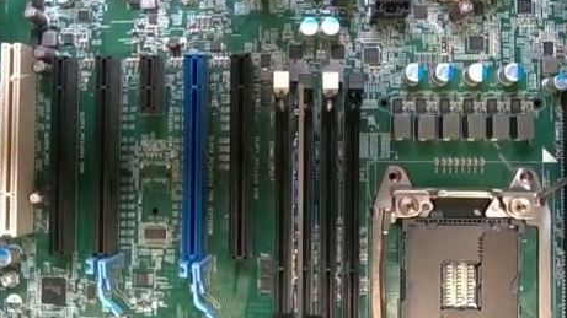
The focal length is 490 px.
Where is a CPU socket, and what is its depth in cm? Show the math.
Position in the image: (464, 278)
Opposite edges: (369, 286), (551, 290)
Span in the image = √((551 - 369)² + (290 - 286)²) = 182 px
Physical span ≈ 7.8 cm
Distance = focal length · physical span / span in the image = 490 · 7.8 / 182 = 21.0 cm
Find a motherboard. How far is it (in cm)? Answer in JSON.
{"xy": [236, 6], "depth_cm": 22.2}
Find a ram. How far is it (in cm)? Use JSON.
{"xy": [300, 190], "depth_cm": 21.4}
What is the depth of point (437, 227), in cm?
21.0
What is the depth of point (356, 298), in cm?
21.2
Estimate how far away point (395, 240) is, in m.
0.21
